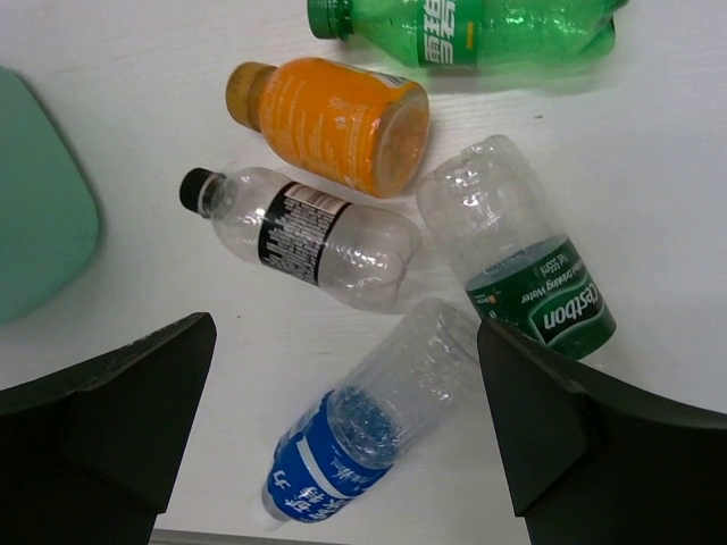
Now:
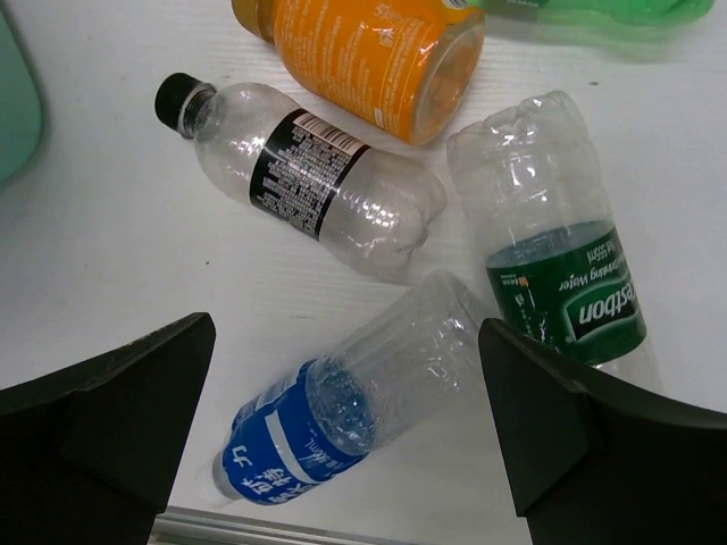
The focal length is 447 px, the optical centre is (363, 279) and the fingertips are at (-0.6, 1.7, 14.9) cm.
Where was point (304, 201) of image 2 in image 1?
[301, 257]
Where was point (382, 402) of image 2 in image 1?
[390, 418]
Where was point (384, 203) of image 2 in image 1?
[365, 249]
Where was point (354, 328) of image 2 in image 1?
[363, 357]
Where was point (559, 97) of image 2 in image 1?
[495, 141]
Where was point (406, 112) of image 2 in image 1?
[368, 176]
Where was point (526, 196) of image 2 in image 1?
[483, 226]
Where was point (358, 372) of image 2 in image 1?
[366, 395]
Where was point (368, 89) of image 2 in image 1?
[335, 162]
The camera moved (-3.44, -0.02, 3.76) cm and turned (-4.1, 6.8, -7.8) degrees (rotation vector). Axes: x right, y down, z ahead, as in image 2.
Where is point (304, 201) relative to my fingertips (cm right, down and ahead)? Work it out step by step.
Same point in image 1: (301, 257)
Lens distortion: small
Without the rotation = (301, 257) rotated by (4.1, -6.8, 7.8) degrees = (251, 212)
Parallax in x = 251 - 304 = -53 px
Pixels from centre = 251 - 363 = -112 px
Depth = (focal length × move right - pixels from centre × move ahead) / parallax = (447 × (-3.44) - (-112) × 3.76) / (-53) = (-1537.68 - (-421.12)) / (-53) = -1116.56 / (-53) = 21.1 cm
Right of the camera = (x - centre x) × depth / focal length = (304 - 363) × 21.1 / 447 = -2.8 cm
Down from the camera = (y - centre y) × depth / focal length = (201 - 279) × 21.1 / 447 = -3.7 cm
Offset = (right, down, depth) - fingertips = (-2.8, -3.7, 21.1) - (-0.6, 1.7, 14.9) = (-2.2, -5.4, 6.2) cm
Between the fingers? no
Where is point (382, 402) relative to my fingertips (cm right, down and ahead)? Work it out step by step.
Same point in image 1: (390, 418)
Lens distortion: small
Without the rotation = (390, 418) rotated by (4.1, -6.8, 7.8) degrees = (320, 383)
Parallax in x = 320 - 382 = -62 px
Pixels from centre = 320 - 363 = -43 px
Depth = (focal length × move right - pixels from centre × move ahead) / parallax = (447 × (-3.44) - (-43) × 3.76) / (-62) = (-1537.68 - (-161.68)) / (-62) = -1376 / (-62) = 22.2 cm
Right of the camera = (x - centre x) × depth / focal length = (382 - 363) × 22.2 / 447 = 0.9 cm
Down from the camera = (y - centre y) × depth / focal length = (402 - 279) × 22.2 / 447 = 6.1 cm
Offset = (right, down, depth) - fingertips = (0.9, 6.1, 22.2) - (-0.6, 1.7, 14.9) = (1.5, 4.4, 7.3) cm
Between the fingers? no
